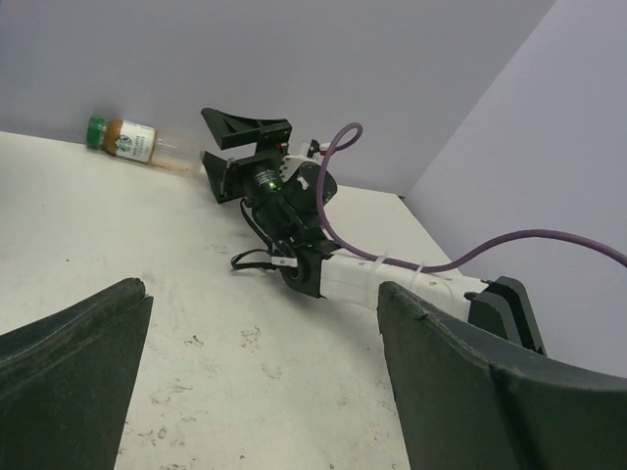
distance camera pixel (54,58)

It's about 20.5 inches away.

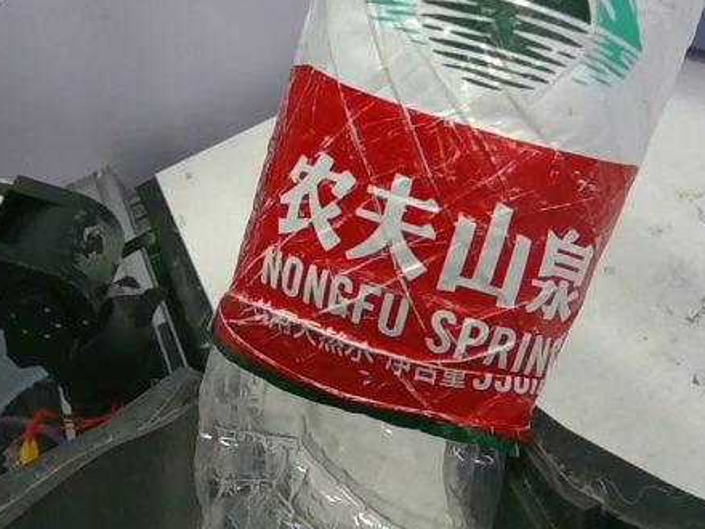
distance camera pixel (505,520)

It's about 4.0 inches away.

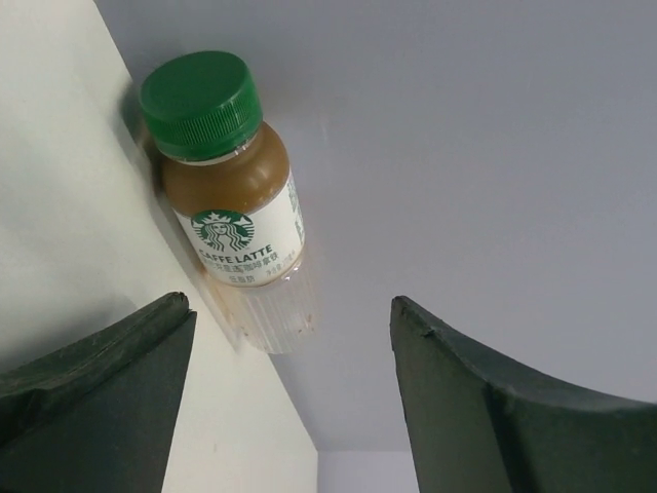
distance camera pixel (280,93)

It's about 7.0 inches away.

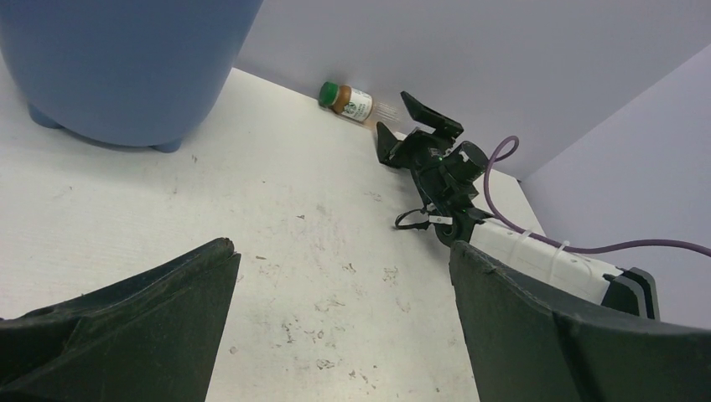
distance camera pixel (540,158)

It's about 37.2 inches away.

